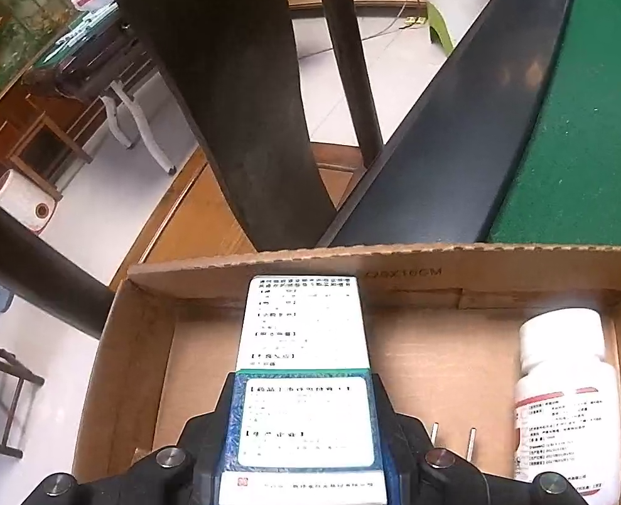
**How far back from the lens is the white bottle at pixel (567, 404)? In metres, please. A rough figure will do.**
0.08 metres.

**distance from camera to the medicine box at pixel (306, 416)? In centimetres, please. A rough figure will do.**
9 centimetres.

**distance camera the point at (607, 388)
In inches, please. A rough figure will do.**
3 inches.

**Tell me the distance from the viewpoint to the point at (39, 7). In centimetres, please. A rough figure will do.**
165 centimetres.

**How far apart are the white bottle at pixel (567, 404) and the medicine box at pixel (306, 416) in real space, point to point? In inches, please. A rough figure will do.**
3 inches.

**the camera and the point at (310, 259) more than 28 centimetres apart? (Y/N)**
N.

